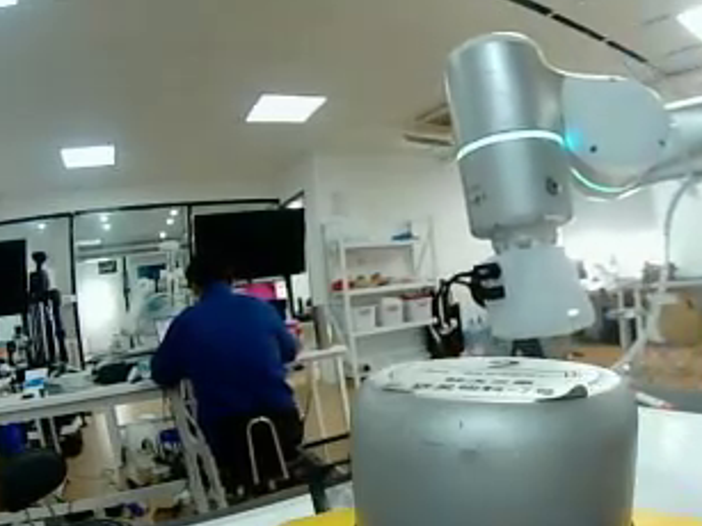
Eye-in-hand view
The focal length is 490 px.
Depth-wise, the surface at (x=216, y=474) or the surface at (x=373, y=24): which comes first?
The surface at (x=216, y=474).

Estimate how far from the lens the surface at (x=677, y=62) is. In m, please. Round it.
3.0 metres.

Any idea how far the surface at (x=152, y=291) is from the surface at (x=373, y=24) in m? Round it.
2.2 metres.

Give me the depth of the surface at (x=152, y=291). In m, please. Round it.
3.1 metres.

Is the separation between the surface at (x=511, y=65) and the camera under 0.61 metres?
Yep.

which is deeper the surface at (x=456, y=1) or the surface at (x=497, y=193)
The surface at (x=456, y=1).

